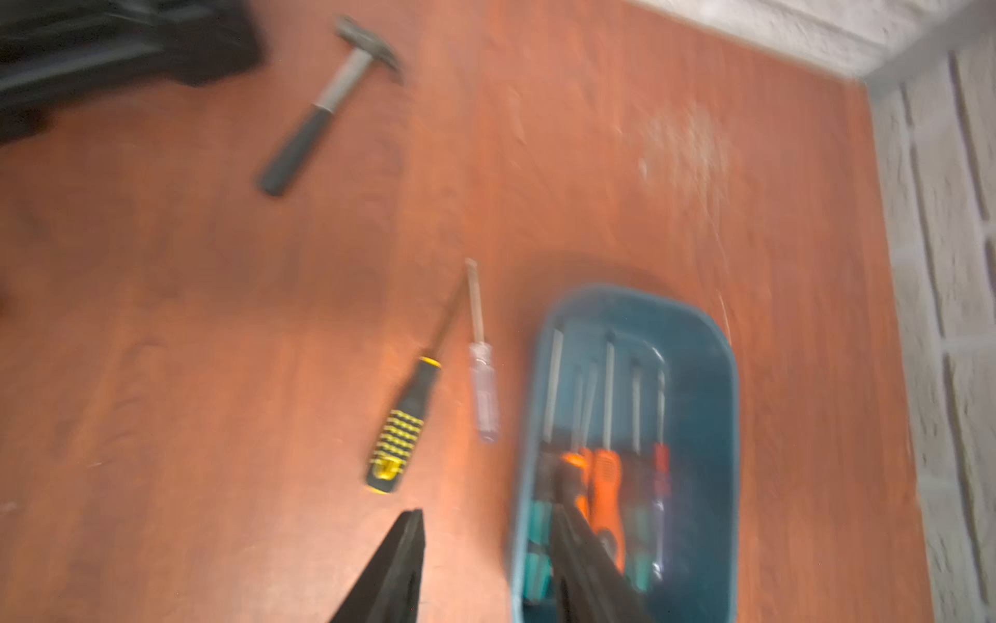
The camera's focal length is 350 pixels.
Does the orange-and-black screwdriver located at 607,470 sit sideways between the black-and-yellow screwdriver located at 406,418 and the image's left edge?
no
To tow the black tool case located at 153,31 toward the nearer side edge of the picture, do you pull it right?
no
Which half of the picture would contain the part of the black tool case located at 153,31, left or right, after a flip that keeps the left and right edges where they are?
left
